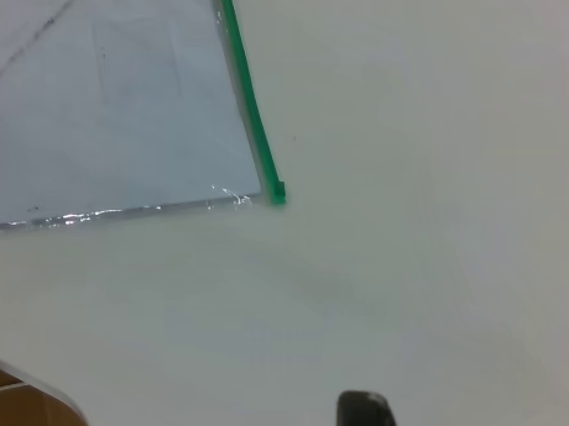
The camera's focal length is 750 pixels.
- I'd like to know the distance between pixel [10, 295] and the bag near [97, 98].
- 183 millimeters
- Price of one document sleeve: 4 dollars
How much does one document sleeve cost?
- 4 dollars
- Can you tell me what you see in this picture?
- A clear, shiny sleeve with a green strip along one edge lies on a plain pale surface, with a brown object at the lower left corner and a dark shape at the bottom edge.
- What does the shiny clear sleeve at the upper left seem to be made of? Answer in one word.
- Plastic
- If you measured straight from pixel [257, 84] to pixel [61, 364] with a ruler, what would you get?
- 285 millimeters
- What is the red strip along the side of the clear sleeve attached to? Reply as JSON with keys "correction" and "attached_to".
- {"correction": "the strip is green, not red", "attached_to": "the edge of the clear sleeve"}
- For this image, is the camera closer to pixel [61, 364] or not, when compared with pixel [557, 109]? True or false?
- true
